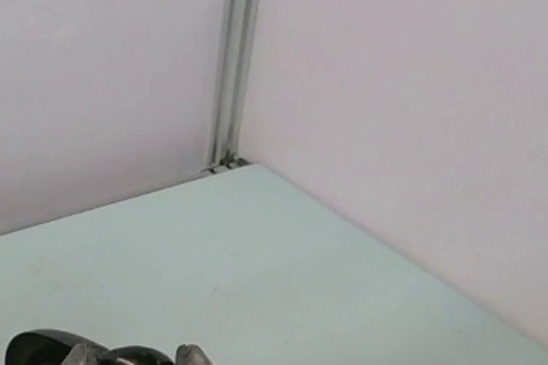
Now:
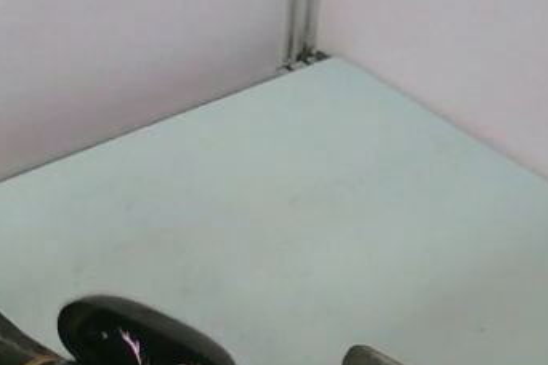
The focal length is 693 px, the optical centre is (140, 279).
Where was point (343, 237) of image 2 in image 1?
[264, 325]
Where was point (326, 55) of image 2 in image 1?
[246, 161]
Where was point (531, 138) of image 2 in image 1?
[432, 244]
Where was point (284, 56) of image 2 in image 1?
[208, 160]
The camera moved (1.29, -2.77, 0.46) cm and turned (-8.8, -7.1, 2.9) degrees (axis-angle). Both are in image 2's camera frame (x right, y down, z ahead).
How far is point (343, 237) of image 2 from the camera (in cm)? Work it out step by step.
In image 1: (264, 325)
Lens distortion: small
Corrected for the turn = (264, 325) rotated by (8.8, 7.1, -2.9) degrees = (355, 209)
Shift in y = 209 - 237 = -28 px
Pixels from centre = 209 - 279 = -70 px
Depth = (focal length * move down - pixels from centre * move ahead) / shift = (693 * (-2.77) - (-70) * 0.46) / (-28) = (-1919.61 - (-32.2)) / (-28) = -1887.41 / (-28) = 67.4 cm
